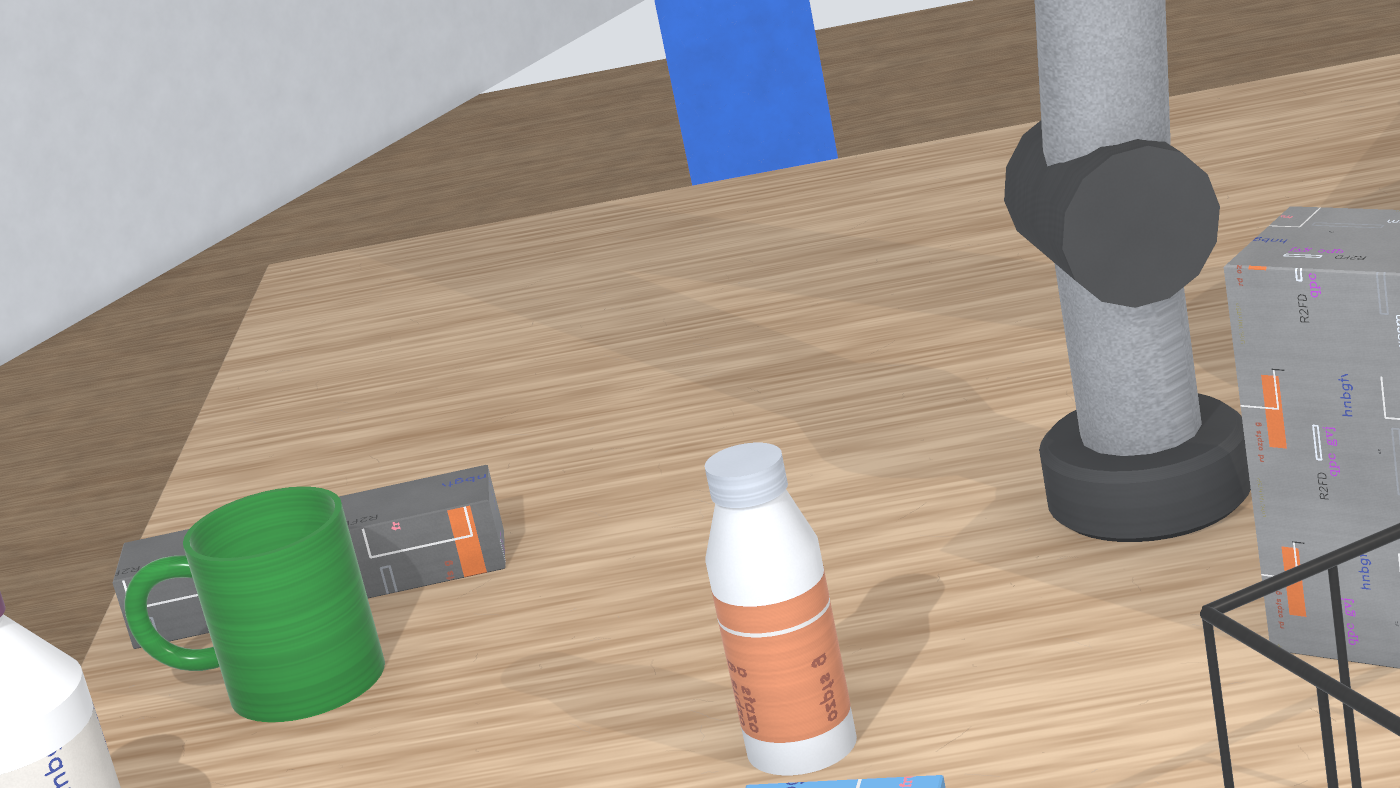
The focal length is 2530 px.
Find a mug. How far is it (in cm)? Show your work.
Location: (272, 605)
Opposite edges: (139, 644), (363, 583)
Span in pixels = sqrt((363 - 139)^2 + (644 - 583)^2) = 232 px
Actual span ≈ 10.8 cm
Distance from the camera = focal length * actual span / span in pixels = 2530 * 10.8 / 232 = 117.8 cm
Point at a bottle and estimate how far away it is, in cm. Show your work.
Location: (775, 616)
Opposite edges: (718, 620), (829, 597)
Span in pixels = sqrt((829 - 718)^2 + (620 - 597)^2) = 113 px
Actual span ≈ 4.4 cm
Distance from the camera = focal length * actual span / span in pixels = 2530 * 4.4 / 113 = 98.5 cm
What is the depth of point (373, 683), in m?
1.135
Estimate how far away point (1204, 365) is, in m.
1.281
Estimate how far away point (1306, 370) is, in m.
0.948
